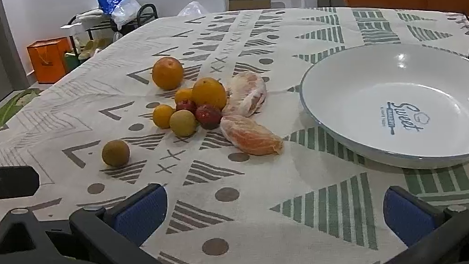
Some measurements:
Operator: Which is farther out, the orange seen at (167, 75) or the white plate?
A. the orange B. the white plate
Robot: A. the orange
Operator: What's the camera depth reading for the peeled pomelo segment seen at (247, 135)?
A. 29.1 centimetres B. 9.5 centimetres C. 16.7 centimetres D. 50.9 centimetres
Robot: A. 29.1 centimetres
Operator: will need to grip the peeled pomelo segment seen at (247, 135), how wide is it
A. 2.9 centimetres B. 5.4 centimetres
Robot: A. 2.9 centimetres
